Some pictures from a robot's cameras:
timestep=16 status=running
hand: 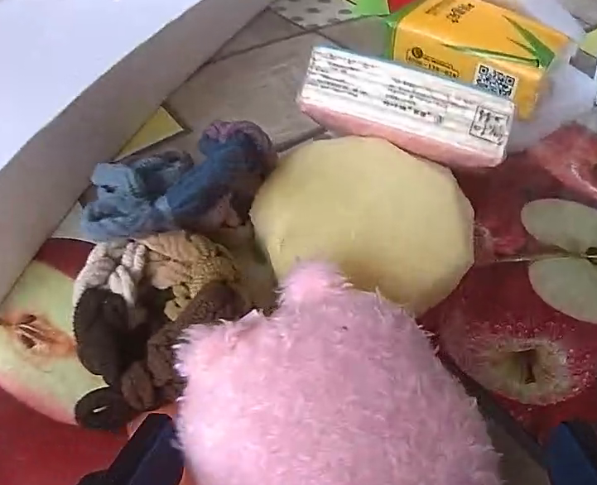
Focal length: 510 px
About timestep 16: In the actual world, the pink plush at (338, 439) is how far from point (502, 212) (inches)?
5.0
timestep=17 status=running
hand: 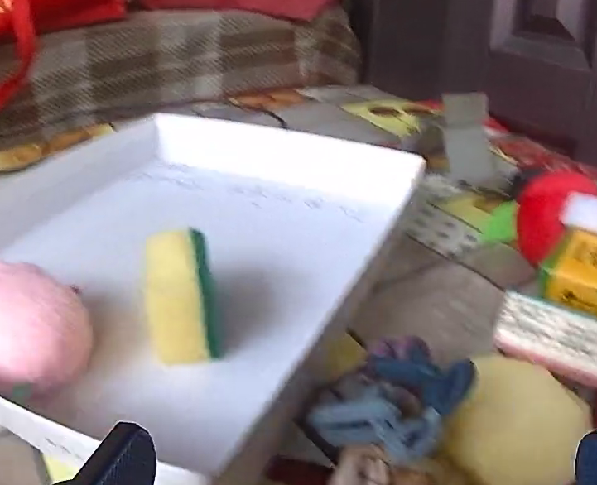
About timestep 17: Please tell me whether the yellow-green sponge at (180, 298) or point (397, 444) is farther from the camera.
yellow-green sponge at (180, 298)
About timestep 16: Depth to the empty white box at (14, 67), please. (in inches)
9.9
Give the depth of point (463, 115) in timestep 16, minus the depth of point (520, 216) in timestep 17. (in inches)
-6.0
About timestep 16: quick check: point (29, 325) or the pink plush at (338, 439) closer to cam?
pink plush at (338, 439)
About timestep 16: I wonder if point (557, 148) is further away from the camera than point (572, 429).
Yes.
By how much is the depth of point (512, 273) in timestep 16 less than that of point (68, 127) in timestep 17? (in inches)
19.6
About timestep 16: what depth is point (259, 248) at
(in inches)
5.8
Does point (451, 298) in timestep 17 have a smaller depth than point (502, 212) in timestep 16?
No.
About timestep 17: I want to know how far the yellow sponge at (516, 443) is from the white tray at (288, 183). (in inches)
11.2
